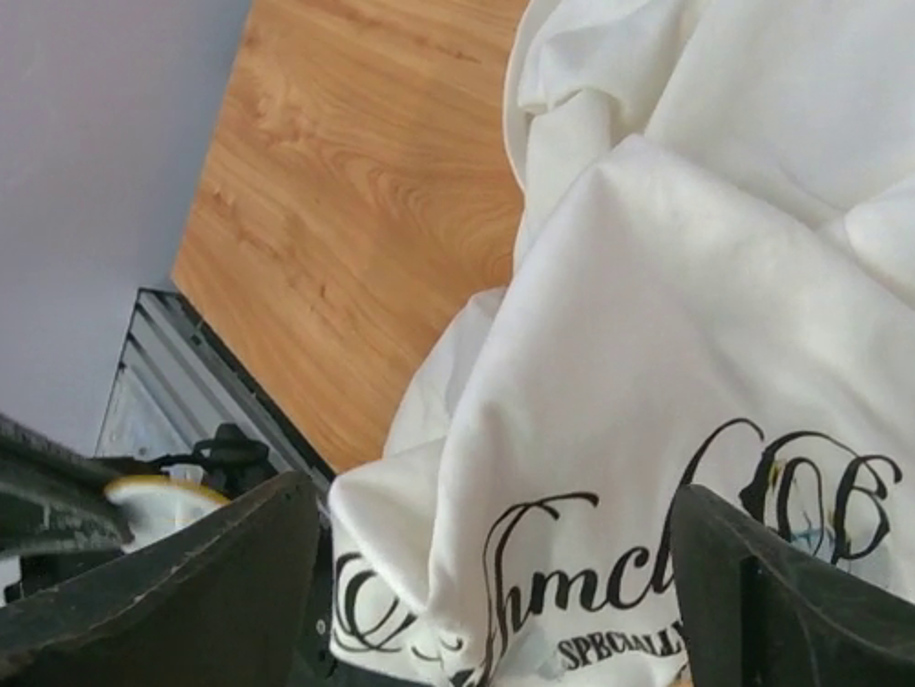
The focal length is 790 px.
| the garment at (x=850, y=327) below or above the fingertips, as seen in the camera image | Above |
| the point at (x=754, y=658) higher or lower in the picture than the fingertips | Lower |
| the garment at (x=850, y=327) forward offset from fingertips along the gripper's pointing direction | 8 cm |
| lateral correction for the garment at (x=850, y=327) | Right |
